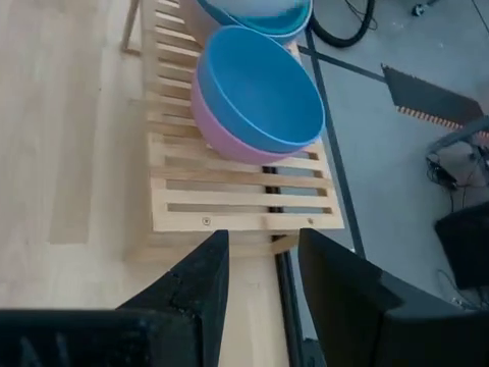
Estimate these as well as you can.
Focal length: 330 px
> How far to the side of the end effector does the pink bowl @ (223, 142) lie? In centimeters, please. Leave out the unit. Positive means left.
1.8
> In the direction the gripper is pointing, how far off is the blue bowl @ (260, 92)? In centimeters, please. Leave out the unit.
29.8
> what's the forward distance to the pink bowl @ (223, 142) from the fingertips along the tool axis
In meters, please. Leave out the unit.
0.218
